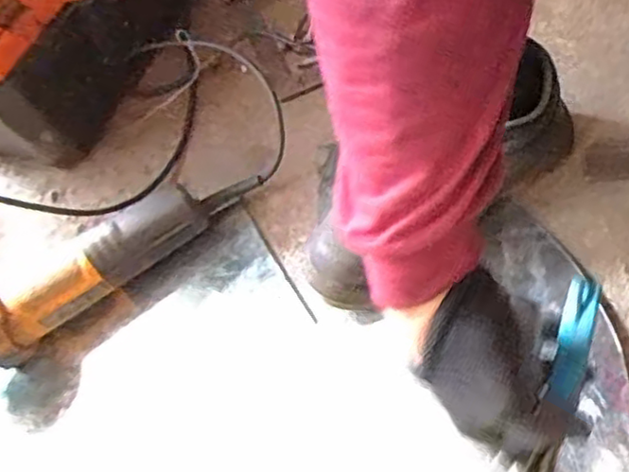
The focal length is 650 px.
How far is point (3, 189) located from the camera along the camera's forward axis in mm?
834

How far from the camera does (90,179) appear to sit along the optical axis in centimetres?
80.5

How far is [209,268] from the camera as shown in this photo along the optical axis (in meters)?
0.699

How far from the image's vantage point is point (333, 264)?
59.5 centimetres

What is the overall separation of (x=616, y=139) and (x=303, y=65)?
37.5cm

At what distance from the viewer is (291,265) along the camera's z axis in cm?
68.0

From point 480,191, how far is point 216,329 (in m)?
0.388

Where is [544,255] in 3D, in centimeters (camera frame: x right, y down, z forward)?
(22.2, 1.9, 60.2)

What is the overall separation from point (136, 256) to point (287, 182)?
0.160 m

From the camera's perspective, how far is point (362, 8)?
27.9 cm

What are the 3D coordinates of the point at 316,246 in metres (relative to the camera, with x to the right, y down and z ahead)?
(0.008, 0.006, 0.607)

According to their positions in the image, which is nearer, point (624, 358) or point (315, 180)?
point (624, 358)

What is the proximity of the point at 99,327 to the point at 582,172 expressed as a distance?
0.506m

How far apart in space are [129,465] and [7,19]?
444mm

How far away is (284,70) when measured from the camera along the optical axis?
2.581ft

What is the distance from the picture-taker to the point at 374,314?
621 millimetres

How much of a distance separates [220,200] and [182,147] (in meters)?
0.106

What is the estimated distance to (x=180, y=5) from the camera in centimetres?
84.6

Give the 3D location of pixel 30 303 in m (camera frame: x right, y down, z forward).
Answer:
(-0.239, 0.052, 0.670)
